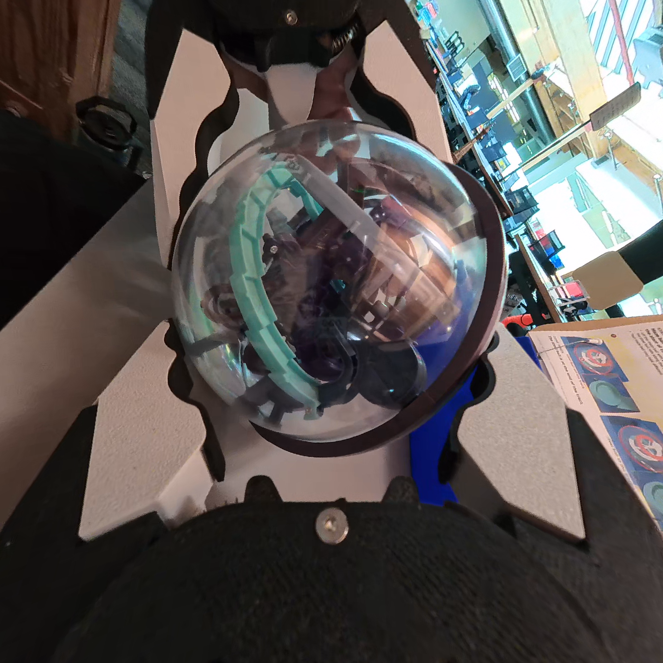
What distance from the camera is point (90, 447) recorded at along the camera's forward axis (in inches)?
2.62

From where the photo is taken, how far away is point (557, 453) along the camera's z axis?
0.07m

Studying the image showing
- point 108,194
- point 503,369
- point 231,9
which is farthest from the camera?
point 108,194

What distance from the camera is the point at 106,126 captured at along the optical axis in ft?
2.25

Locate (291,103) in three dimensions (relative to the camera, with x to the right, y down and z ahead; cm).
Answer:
(-2.2, -12.8, 15.7)

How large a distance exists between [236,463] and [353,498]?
104mm

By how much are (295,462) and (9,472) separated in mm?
140

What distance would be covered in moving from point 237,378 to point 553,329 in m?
0.54

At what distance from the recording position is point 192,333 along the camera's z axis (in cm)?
10.7

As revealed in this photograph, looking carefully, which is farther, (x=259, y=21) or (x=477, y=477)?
(x=259, y=21)

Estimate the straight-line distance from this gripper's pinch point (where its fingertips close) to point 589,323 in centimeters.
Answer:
51.6

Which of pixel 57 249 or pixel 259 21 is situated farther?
pixel 57 249

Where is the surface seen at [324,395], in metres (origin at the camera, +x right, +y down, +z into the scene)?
(-0.002, 0.023, 0.099)

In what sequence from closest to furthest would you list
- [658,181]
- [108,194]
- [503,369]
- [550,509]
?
1. [550,509]
2. [503,369]
3. [108,194]
4. [658,181]

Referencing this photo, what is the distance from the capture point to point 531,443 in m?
0.07

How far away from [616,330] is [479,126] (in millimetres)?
5876

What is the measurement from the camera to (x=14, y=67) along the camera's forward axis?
606 mm

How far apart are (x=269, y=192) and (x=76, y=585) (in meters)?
0.11

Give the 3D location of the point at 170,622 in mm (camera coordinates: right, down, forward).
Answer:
(-23, 41, 39)

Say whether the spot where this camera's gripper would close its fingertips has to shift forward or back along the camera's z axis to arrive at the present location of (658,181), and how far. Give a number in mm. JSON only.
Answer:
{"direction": "forward", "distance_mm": 4424}

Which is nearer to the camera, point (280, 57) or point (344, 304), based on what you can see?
point (344, 304)

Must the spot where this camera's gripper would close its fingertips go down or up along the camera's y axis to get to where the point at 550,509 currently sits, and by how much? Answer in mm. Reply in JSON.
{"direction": "down", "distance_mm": 50}

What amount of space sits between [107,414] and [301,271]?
0.07m

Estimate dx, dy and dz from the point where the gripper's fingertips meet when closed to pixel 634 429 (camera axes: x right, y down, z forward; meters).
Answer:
(0.385, 0.139, 0.200)

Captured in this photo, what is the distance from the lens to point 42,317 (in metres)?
0.14

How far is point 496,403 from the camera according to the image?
7.8 centimetres

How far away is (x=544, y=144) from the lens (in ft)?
16.38
